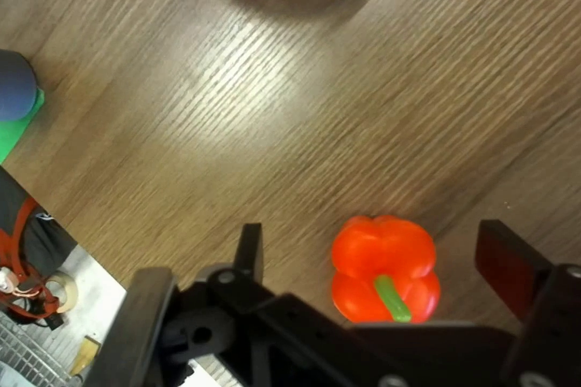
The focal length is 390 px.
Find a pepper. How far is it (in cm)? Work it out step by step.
Location: (385, 282)
Opposite edges: (336, 269), (432, 269)
Span in the image = 432 - 336 = 96 px
True span ≈ 4.4 cm
Distance from the camera = focal length · true span / span in the image = 390 · 4.4 / 96 = 17.9 cm
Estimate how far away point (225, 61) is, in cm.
21.7
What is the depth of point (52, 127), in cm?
24.4
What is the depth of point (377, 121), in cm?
20.9
